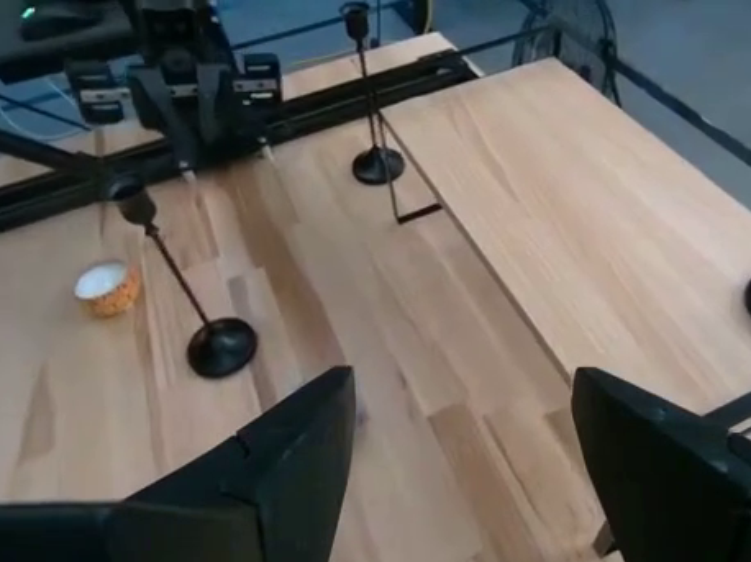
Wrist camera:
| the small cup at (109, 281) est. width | 5.9cm |
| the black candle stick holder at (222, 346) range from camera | 52.0cm |
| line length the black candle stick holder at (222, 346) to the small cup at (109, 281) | 15.9cm |
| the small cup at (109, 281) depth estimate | 56.3cm |
